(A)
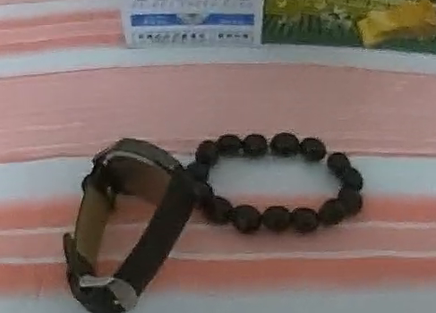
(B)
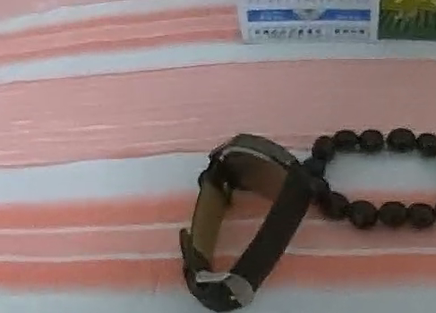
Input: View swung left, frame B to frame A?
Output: No.
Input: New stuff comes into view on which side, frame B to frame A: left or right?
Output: Right.
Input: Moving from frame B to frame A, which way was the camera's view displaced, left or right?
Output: Right.
